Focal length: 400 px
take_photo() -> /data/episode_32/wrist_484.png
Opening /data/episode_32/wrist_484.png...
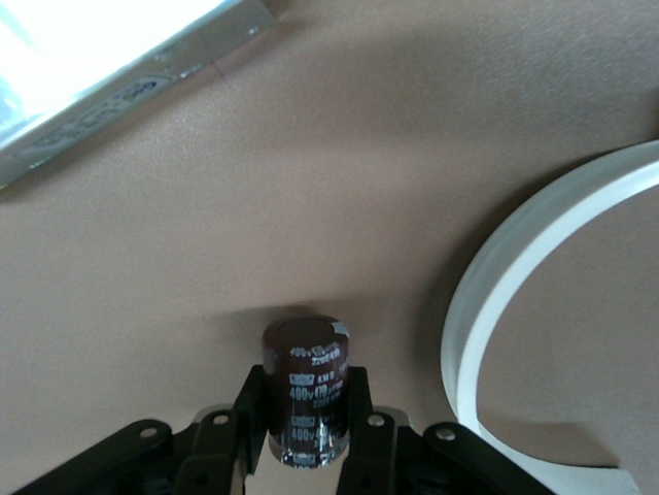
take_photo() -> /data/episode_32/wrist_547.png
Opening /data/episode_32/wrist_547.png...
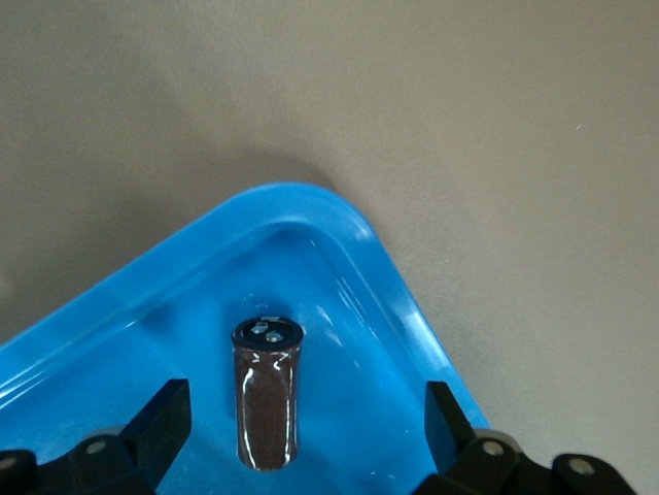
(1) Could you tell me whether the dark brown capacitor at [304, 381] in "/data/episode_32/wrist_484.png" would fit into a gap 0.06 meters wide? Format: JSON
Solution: {"estimate": true}
